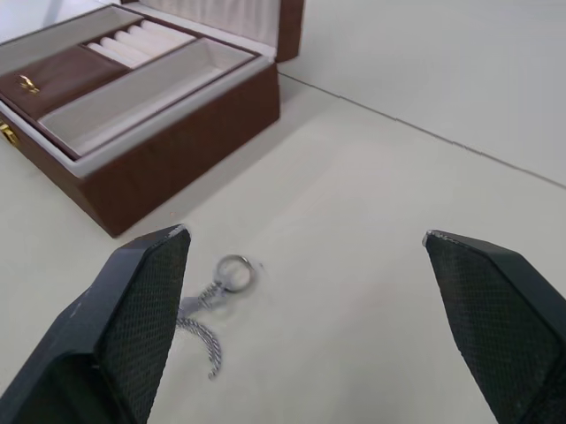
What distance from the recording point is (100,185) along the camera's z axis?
201 millimetres

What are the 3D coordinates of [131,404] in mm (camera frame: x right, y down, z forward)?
(-28, 36, 64)

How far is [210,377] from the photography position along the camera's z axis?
0.523ft

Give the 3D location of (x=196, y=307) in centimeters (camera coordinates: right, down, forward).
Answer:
(-4.5, 5.1, 18.4)

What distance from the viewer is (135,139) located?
208mm

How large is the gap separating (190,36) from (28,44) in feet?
0.516

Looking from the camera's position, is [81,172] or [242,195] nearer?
[81,172]

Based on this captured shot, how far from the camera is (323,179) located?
0.249m

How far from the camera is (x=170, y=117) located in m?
0.220

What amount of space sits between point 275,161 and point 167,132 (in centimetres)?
8.3

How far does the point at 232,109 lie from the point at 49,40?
0.224m

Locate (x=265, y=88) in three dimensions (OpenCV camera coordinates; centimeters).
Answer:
(-1.3, -9.6, 27.2)

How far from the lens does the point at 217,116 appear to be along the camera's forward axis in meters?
0.246

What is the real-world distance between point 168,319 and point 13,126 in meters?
0.226

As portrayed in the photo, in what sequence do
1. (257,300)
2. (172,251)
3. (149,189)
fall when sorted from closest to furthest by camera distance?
(172,251) → (257,300) → (149,189)

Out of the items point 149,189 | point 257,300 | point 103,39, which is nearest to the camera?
point 257,300

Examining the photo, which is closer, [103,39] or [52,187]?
[52,187]

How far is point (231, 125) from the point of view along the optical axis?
0.855 ft

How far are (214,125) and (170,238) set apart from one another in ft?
0.580

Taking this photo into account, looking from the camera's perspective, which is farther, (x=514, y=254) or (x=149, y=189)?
(x=149, y=189)

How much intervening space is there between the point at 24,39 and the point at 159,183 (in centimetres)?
23.0

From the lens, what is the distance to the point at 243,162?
268 millimetres

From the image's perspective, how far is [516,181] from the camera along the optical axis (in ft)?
0.767
